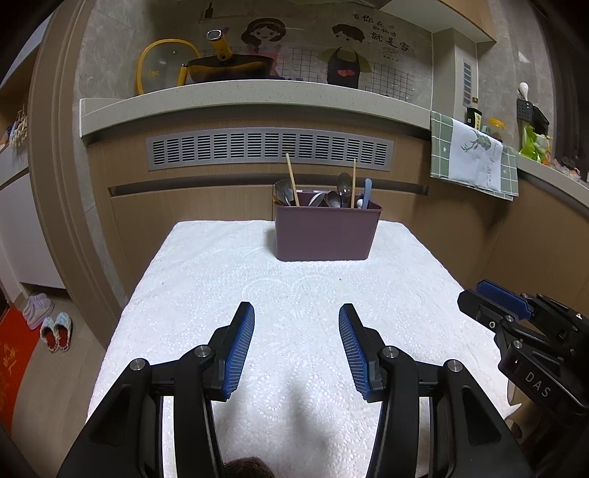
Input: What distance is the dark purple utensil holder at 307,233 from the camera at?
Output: About 37.7 cm.
